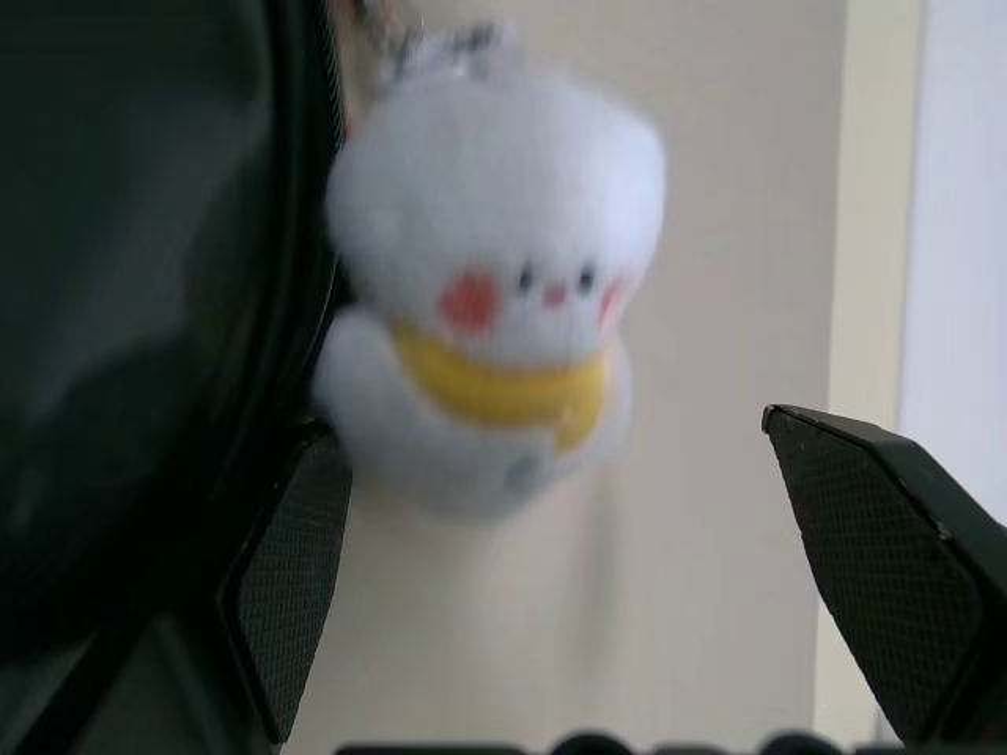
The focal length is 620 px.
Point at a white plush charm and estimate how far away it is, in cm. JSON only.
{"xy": [490, 290], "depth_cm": 8.3}
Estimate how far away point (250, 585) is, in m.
0.064
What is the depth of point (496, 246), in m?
0.081
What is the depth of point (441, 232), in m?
0.081
